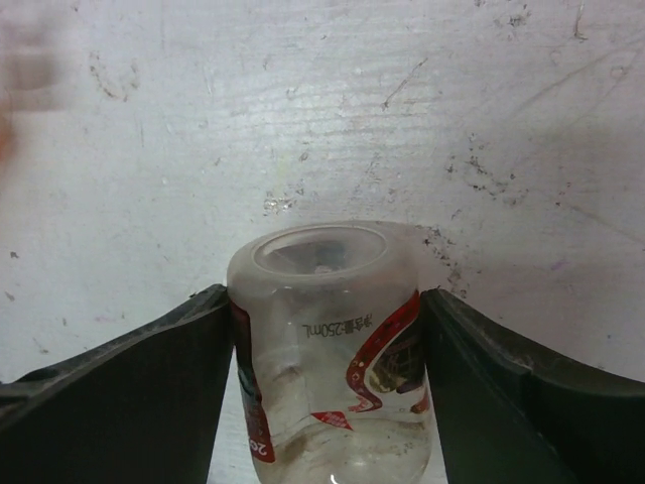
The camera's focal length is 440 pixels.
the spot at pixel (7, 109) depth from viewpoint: 0.20 m
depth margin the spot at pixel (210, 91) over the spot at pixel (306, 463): 0.05 m
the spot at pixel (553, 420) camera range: 0.06 m
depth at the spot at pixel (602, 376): 0.07 m
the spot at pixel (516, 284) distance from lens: 0.16 m
